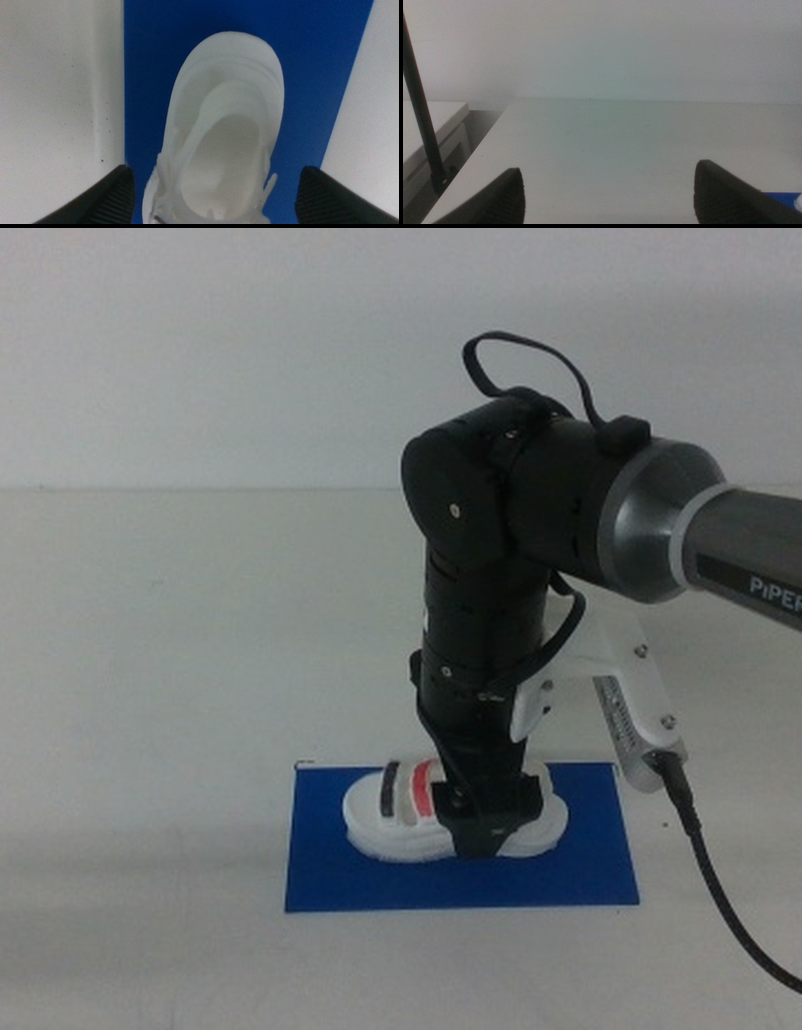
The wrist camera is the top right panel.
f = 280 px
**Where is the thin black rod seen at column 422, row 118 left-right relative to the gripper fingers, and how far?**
277 millimetres to the left

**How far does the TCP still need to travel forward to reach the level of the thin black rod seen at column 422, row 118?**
300 millimetres

